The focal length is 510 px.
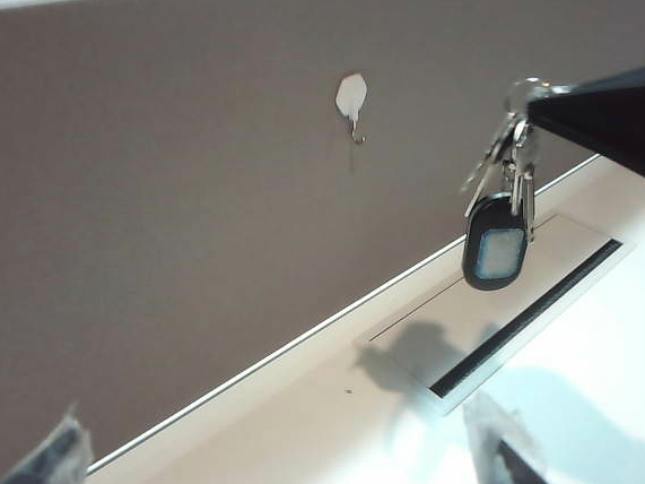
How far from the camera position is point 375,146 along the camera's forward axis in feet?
1.45

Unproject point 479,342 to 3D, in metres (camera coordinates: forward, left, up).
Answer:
(0.520, -0.159, -0.102)

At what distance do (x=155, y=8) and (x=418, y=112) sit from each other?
25.6 centimetres

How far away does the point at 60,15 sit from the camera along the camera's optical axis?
24.5 cm

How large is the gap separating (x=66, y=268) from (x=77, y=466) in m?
0.25

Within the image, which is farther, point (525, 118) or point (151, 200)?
point (151, 200)

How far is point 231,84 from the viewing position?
1.060 feet

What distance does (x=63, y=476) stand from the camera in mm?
82

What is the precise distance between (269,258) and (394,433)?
7.22 inches

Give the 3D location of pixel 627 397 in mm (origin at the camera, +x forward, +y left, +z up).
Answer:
(466, -277, -141)

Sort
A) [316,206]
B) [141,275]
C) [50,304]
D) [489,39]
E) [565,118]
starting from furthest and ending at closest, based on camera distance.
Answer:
[489,39]
[316,206]
[141,275]
[50,304]
[565,118]

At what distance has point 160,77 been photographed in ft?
0.96

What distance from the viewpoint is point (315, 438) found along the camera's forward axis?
432 millimetres

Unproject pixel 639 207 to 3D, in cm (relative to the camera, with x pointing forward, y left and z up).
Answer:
(72.6, -44.9, 4.9)

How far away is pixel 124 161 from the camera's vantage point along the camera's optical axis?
30.0 centimetres

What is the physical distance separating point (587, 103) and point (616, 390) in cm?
35.8

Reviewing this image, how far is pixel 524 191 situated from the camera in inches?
10.22

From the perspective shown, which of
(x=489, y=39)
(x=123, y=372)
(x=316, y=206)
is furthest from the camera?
(x=489, y=39)

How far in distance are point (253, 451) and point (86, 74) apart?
30.9 centimetres

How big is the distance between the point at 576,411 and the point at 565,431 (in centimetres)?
2.7

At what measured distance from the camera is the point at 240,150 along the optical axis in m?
0.35

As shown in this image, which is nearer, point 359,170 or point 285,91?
point 285,91

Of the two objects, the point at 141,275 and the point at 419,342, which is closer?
the point at 141,275
